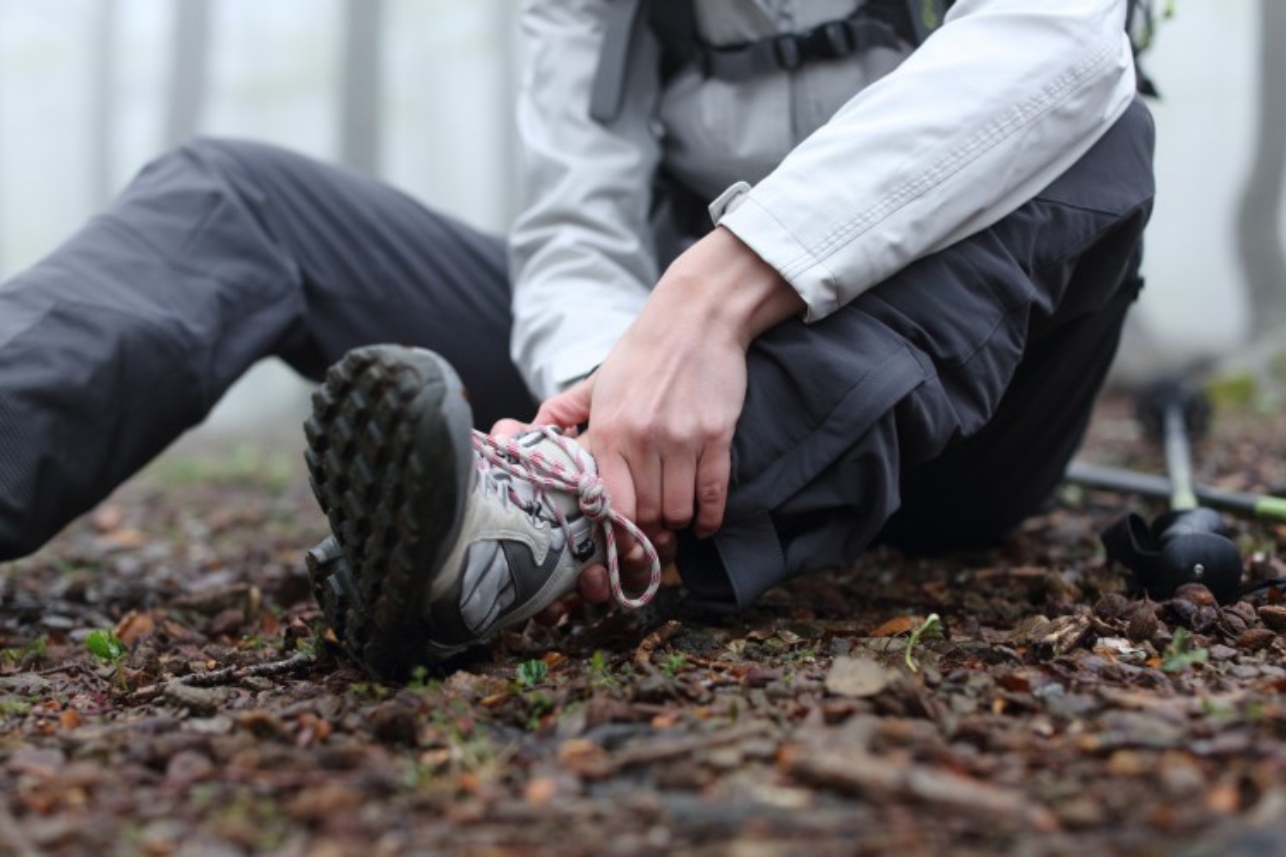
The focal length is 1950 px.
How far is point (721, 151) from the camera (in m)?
1.651
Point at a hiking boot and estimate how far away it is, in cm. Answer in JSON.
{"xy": [441, 515], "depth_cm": 118.7}
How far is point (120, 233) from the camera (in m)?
1.659
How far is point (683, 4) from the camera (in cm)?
167.7
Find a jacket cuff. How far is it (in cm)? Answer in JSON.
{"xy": [777, 249], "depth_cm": 132.8}
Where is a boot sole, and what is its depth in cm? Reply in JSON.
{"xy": [386, 497], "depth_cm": 120.1}
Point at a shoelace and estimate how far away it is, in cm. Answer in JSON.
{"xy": [583, 494], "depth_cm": 130.7}
